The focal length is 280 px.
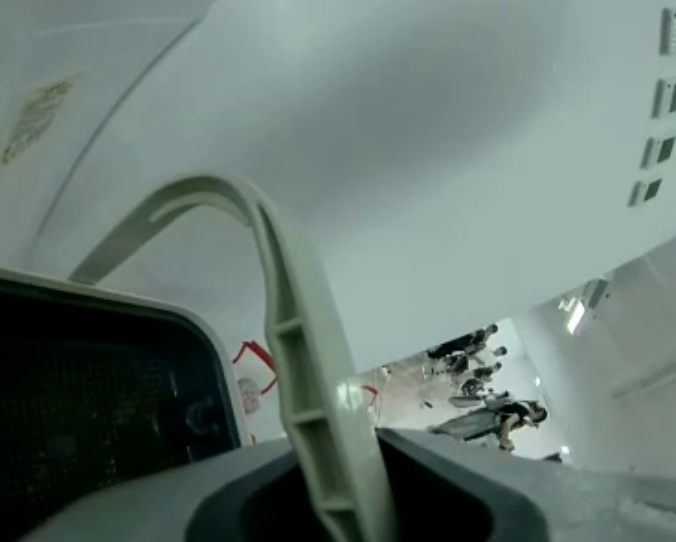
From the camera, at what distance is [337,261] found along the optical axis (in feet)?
1.66

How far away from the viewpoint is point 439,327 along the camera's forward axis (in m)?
0.79

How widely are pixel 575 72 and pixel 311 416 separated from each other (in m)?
0.49

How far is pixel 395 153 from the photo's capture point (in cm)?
35.2

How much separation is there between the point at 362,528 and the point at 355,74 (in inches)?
14.26

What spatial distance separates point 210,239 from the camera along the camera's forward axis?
17.08 inches

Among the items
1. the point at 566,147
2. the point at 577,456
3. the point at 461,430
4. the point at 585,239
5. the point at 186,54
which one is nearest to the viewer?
the point at 186,54

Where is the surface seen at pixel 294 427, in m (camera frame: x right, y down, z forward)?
(-0.014, 0.050, 0.081)

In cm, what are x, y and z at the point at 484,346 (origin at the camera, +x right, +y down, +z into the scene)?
(266.1, 136.3, 454.9)

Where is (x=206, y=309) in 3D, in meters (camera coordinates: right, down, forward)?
(-0.289, 0.082, 0.578)

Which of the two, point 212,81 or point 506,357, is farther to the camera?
point 506,357

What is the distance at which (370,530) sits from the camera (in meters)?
0.07

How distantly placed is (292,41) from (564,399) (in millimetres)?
5893

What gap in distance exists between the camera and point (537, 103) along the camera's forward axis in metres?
0.30

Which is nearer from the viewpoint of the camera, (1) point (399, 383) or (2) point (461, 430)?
(2) point (461, 430)

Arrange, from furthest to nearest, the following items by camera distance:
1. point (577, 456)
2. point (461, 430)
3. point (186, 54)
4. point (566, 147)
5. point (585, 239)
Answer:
point (577, 456)
point (461, 430)
point (585, 239)
point (566, 147)
point (186, 54)

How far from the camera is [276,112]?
0.973ft

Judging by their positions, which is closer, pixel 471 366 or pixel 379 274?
pixel 379 274

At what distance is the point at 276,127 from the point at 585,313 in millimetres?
5308

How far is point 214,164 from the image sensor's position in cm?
33.4

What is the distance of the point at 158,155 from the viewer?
0.31 metres

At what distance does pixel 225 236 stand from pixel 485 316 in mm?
758

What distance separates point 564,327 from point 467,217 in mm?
5348
